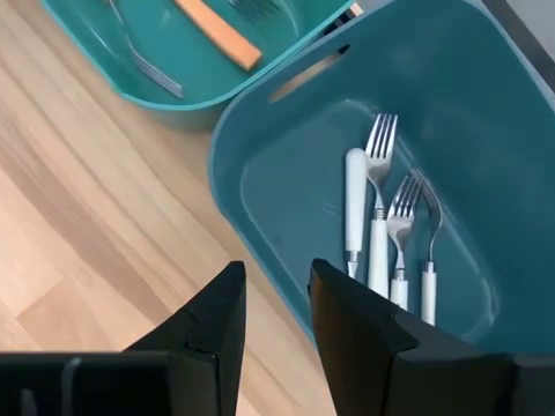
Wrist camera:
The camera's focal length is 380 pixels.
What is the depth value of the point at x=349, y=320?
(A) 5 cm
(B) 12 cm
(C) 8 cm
C
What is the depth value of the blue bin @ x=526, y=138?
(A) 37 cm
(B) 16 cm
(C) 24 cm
C
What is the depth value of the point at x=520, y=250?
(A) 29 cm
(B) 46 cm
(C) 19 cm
A
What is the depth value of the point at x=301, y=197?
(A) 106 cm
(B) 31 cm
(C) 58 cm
B
